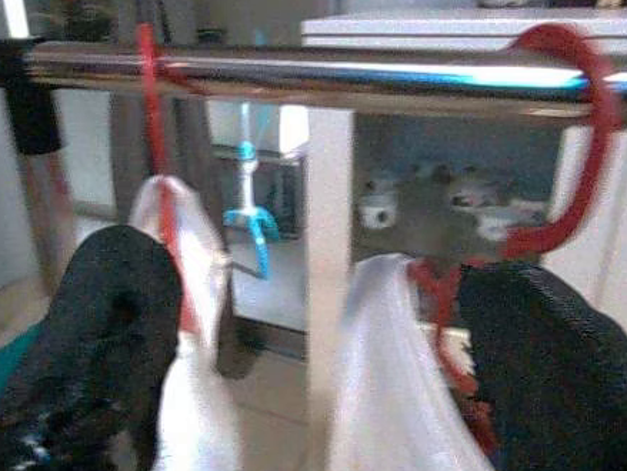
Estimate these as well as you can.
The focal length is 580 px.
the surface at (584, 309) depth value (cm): 8.2
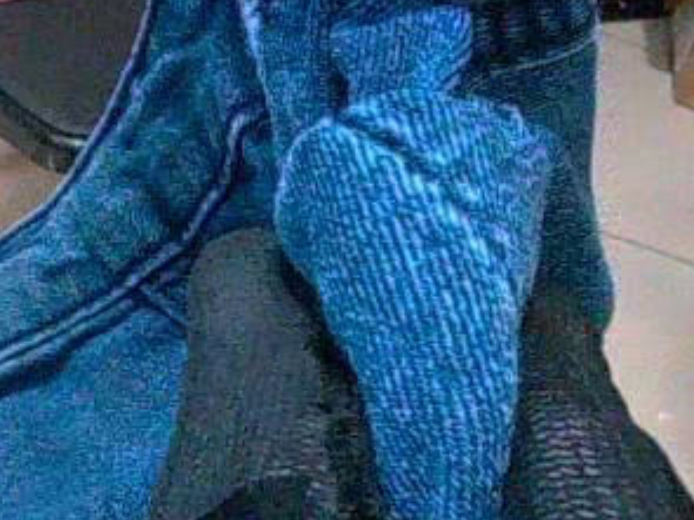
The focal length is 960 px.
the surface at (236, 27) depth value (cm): 12.4
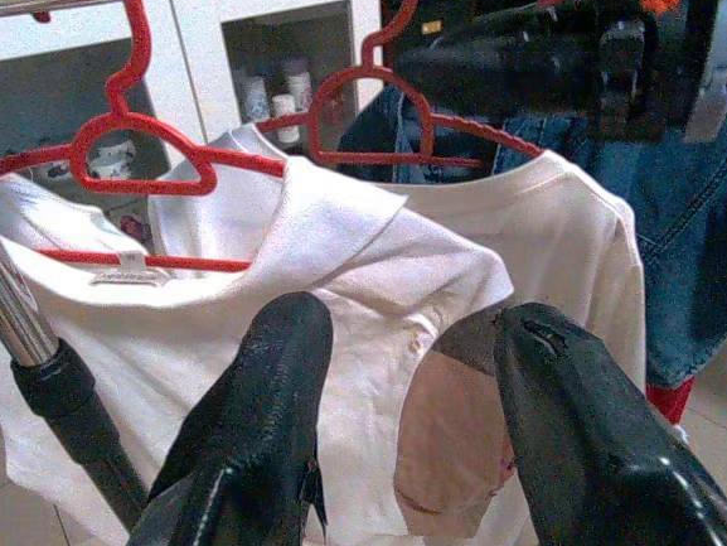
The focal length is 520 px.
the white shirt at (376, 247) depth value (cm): 24.1
